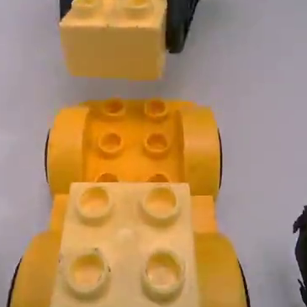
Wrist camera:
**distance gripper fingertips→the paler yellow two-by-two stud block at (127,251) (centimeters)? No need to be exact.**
2 centimeters

